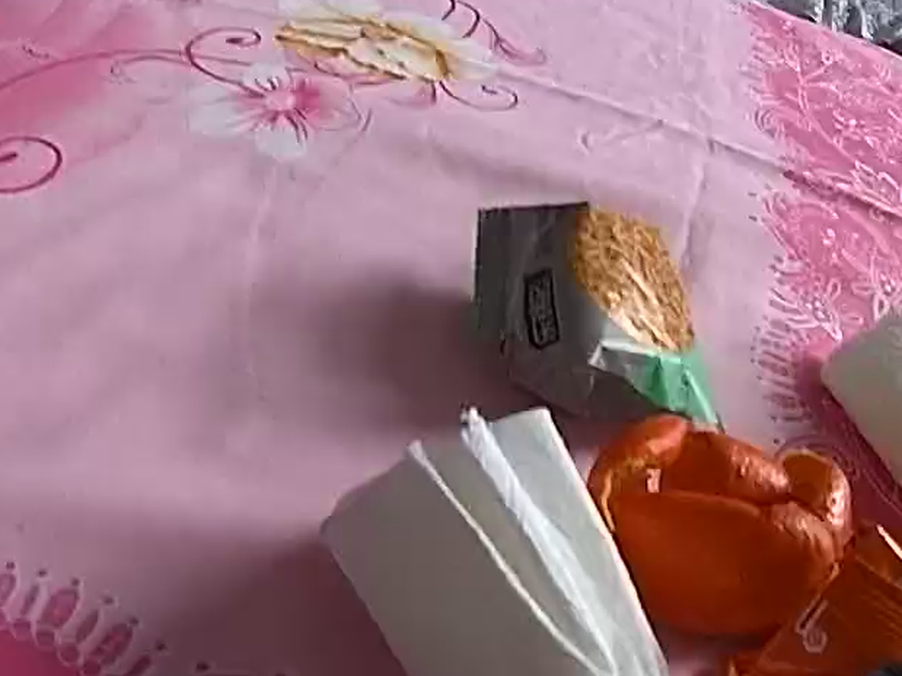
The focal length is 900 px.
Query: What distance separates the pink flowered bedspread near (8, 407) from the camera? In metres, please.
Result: Approximately 0.202 m
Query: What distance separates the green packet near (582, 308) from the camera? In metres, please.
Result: Approximately 0.226 m
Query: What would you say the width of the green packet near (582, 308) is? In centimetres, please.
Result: Approximately 6.1 cm
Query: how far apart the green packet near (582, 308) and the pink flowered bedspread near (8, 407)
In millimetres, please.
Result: Approximately 149 mm
